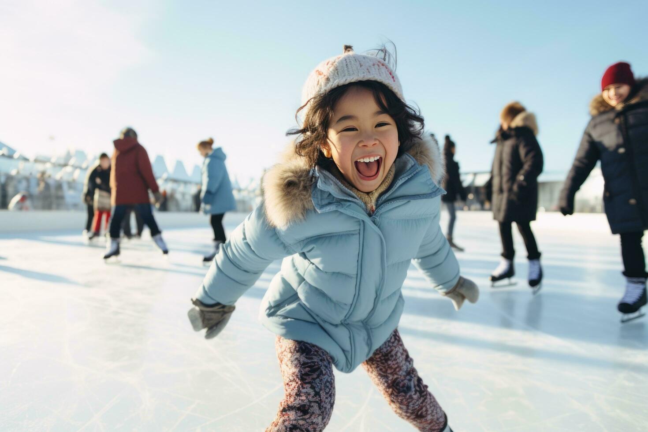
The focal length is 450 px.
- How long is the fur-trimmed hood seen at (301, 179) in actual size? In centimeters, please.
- 35.3 centimetres
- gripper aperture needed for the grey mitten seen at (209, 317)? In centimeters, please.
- 9.3 centimetres
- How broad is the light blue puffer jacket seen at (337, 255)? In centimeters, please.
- 40.6 centimetres
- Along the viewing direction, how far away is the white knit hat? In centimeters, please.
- 88.6 centimetres
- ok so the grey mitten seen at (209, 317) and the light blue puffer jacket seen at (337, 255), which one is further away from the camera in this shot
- The grey mitten
